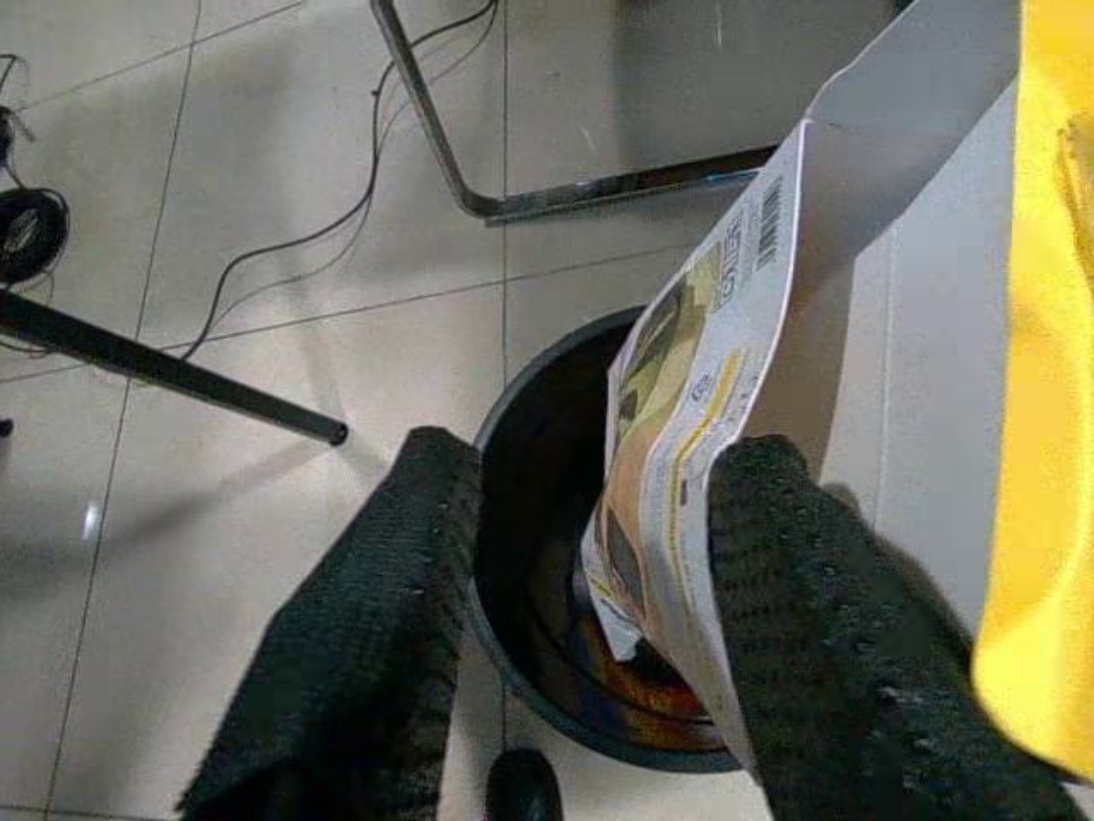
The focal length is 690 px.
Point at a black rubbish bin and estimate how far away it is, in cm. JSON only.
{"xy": [532, 448], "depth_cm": 44.5}
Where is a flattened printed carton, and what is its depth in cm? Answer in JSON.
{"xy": [701, 404], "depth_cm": 13.7}
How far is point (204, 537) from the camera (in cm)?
76.1
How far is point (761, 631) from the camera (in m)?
0.08
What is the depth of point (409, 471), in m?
0.08
